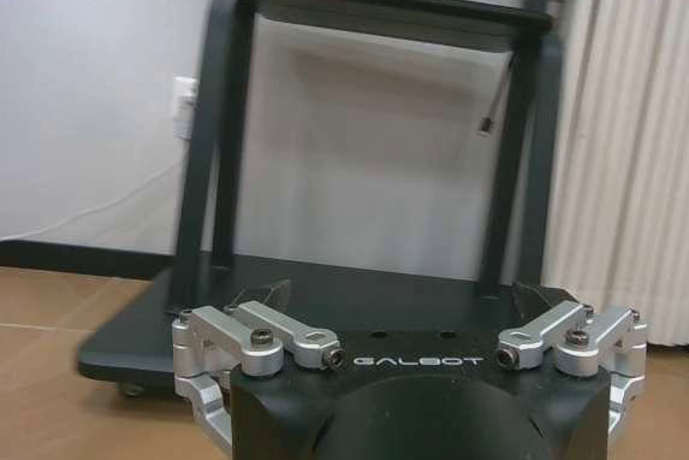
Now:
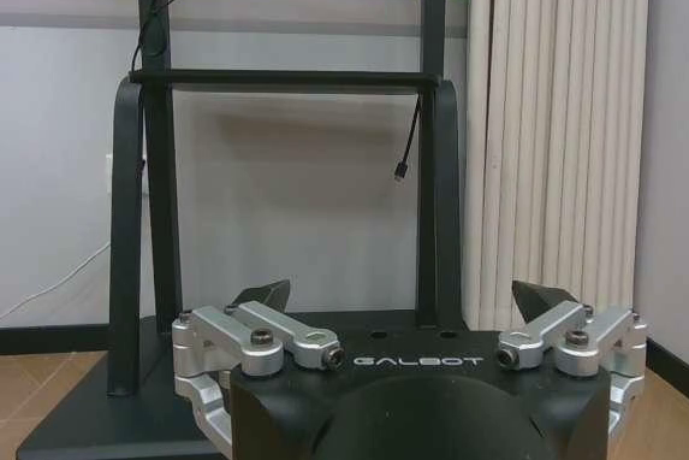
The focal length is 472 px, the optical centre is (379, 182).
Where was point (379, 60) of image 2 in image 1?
hidden
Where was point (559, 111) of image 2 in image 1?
[660, 84]
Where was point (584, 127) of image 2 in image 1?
[684, 105]
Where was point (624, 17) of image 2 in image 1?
out of view
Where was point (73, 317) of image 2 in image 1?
[122, 241]
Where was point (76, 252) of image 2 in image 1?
[134, 174]
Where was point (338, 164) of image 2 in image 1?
[412, 118]
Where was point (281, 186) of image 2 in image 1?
[351, 133]
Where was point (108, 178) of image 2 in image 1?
[177, 102]
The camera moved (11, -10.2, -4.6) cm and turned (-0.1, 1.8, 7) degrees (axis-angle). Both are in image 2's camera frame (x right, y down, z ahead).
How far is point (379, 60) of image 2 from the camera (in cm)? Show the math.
Same point in image 1: hidden, so can't triangulate
Depth ≈ 101.2 cm
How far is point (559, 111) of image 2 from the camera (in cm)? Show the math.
Same point in image 1: (660, 84)
Lens distortion: small
Corrected for the turn = (660, 84) rotated by (0.1, -1.8, -7) degrees = (627, 53)
Parallax in x = 627 - 559 = 68 px
Pixels from centre = 627 - 379 = 248 px
Depth = (focal length × move right - pixels from centre × move ahead) / parallax = (472 × 11 - 248 × (-4.6)) / 68 = (5192 - (-1140.8)) / 68 = 6332.8 / 68 = 93.1 cm
